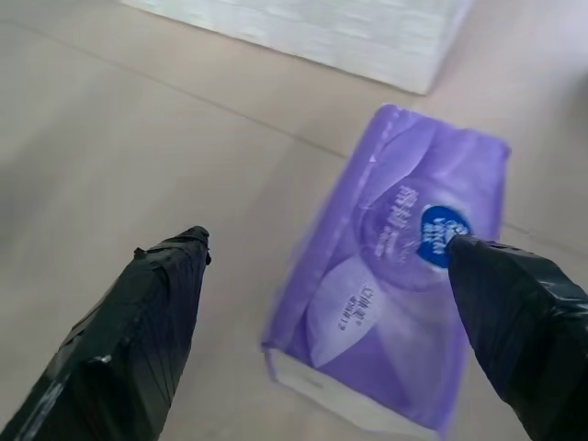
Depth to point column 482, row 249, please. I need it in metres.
Approximately 0.082 m.

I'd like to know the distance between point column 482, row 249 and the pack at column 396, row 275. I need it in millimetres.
Approximately 36 mm.

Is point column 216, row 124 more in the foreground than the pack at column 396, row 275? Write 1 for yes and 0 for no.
0

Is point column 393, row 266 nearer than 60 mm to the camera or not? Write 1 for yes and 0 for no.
0

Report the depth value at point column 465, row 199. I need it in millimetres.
Approximately 128 mm.

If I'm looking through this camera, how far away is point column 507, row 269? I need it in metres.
Approximately 0.073 m.

